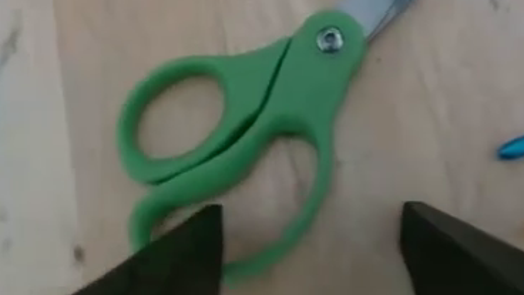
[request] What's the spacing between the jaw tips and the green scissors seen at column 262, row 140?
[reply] 0.02 m
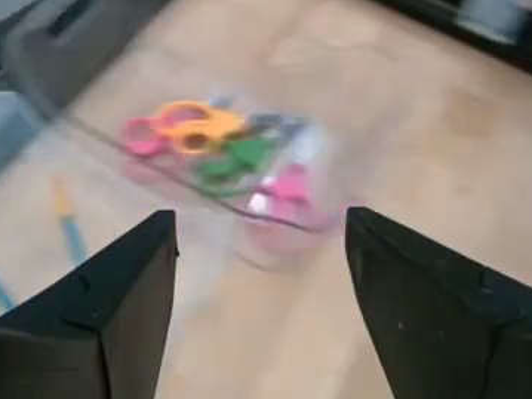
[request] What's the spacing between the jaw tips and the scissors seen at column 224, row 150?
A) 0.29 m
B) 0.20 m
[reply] A
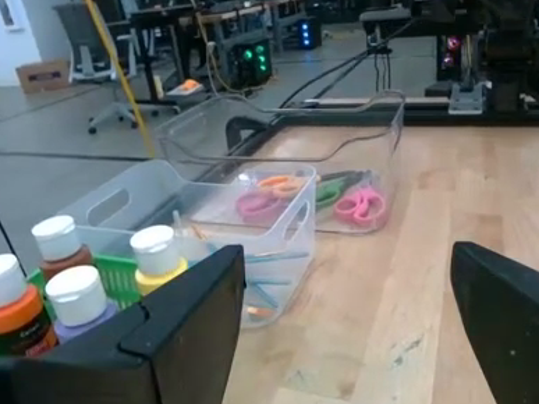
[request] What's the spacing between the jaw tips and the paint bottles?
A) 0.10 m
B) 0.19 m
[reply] B
